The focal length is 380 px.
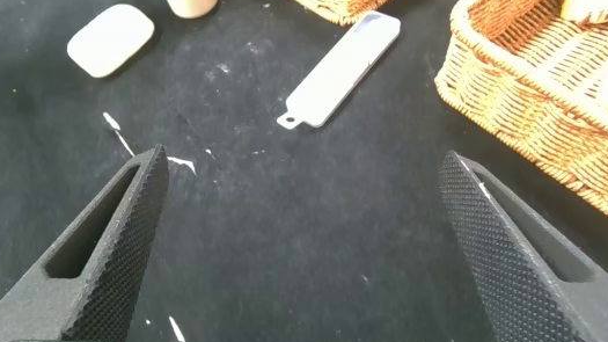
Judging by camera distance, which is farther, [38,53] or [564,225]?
[38,53]

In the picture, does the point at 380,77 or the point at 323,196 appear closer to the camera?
the point at 323,196

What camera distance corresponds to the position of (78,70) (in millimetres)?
393

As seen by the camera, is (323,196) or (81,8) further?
(81,8)

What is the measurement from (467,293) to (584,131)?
0.382ft

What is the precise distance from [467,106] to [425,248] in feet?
0.377

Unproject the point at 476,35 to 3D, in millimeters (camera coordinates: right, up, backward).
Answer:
(109, 86, -248)

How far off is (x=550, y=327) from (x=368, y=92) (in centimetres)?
26.8

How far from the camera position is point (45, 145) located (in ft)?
1.143

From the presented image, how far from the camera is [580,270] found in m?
0.081

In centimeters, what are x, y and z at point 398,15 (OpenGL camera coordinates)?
(8.8, 14.4, -35.9)

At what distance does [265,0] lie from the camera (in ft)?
1.307

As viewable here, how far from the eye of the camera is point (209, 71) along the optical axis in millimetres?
363

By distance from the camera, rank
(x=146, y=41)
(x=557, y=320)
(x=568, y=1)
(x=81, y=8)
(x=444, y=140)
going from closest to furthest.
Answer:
(x=557, y=320) → (x=444, y=140) → (x=568, y=1) → (x=146, y=41) → (x=81, y=8)

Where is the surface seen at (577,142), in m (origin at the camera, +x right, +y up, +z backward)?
(0.163, 0.017, -0.237)

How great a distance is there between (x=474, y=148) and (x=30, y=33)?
50.7cm

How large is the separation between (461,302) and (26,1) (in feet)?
1.968

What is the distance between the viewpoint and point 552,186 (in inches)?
10.40

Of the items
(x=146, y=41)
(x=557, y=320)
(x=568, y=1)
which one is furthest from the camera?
(x=146, y=41)

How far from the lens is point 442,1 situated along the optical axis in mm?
359

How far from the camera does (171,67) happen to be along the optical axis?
1.224 ft

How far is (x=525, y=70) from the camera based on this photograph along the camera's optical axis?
23.2cm

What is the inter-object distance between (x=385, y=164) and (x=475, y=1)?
124mm
